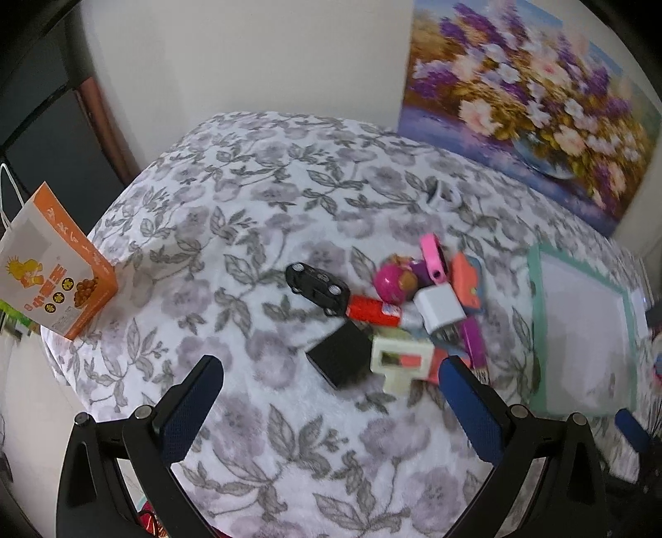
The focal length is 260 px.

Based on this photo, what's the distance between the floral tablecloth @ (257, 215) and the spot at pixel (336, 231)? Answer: roughly 0.112 meters
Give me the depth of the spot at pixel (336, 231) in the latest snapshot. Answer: Roughly 0.306 meters.
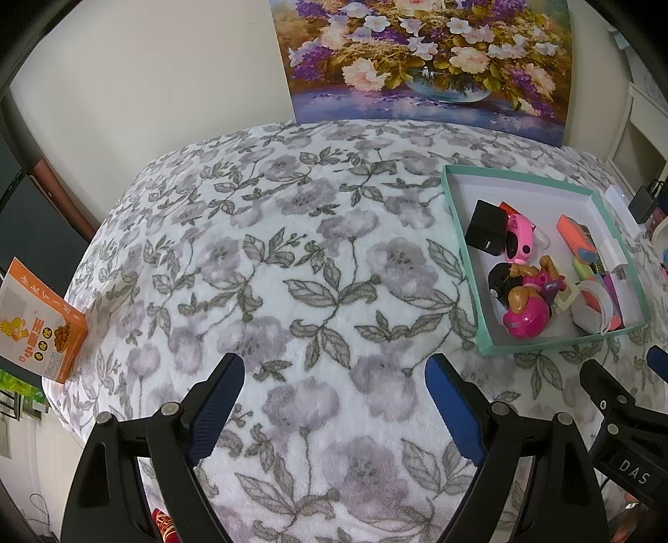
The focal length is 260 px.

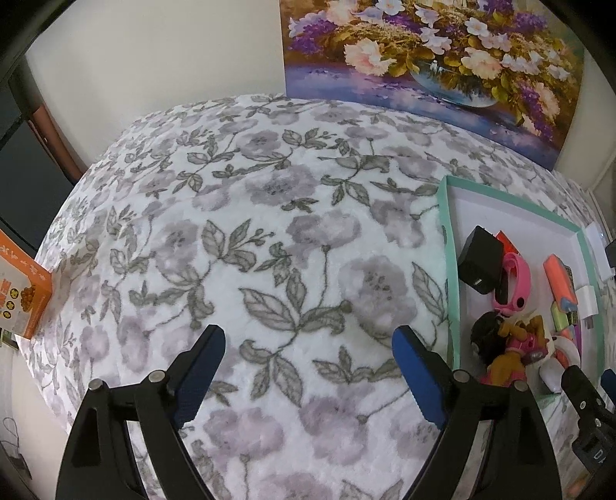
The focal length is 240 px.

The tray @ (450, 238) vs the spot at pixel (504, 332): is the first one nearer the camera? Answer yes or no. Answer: No
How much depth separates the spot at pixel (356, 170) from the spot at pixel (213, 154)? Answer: 0.046 meters, approximately.
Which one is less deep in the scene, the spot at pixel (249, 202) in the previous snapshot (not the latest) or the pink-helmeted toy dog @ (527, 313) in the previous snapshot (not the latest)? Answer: The pink-helmeted toy dog @ (527, 313) in the previous snapshot (not the latest) is closer.
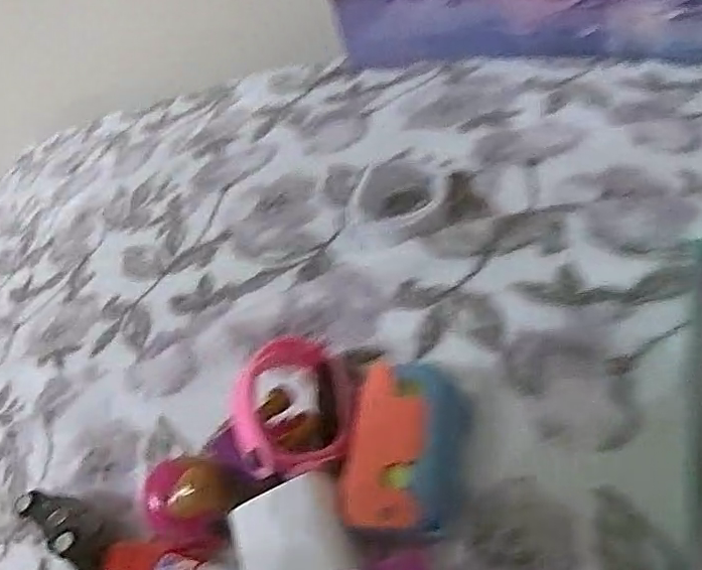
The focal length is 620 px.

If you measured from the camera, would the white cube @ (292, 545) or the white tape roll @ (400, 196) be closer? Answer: The white cube, by the look of it.
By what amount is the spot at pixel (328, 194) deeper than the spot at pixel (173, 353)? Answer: Approximately 0.058 meters.
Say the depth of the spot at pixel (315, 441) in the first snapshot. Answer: It's about 0.198 meters away.
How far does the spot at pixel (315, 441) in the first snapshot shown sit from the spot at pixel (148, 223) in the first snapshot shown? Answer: About 0.398 meters apart.
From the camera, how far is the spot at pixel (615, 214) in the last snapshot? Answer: 0.273 meters.
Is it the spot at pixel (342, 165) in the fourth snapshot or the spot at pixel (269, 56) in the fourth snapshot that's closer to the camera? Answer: Should be the spot at pixel (342, 165) in the fourth snapshot.
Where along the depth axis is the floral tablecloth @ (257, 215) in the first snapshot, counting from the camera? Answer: 0.326 meters.
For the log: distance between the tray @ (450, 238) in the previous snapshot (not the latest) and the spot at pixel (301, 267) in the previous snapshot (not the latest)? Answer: That's roughly 0.138 meters.
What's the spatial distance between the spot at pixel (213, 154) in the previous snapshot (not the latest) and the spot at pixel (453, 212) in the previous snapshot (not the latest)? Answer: Roughly 0.330 meters in a straight line.
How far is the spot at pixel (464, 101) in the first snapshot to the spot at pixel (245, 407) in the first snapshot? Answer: My estimate is 0.569 meters.
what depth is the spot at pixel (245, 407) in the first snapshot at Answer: About 0.213 meters from the camera.
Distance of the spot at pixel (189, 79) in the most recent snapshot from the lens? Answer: 0.589 meters or so.
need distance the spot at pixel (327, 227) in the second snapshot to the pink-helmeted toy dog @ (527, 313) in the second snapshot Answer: It's about 0.224 meters.
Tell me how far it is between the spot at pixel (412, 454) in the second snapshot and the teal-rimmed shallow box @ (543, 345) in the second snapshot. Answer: Best guess: 0.143 meters.
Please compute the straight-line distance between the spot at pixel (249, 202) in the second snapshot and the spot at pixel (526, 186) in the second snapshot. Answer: It's about 0.401 meters.
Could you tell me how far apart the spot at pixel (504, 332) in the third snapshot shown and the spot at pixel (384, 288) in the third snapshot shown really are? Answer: About 0.110 meters.
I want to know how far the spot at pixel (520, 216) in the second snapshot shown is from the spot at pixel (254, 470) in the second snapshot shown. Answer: Approximately 0.342 meters.
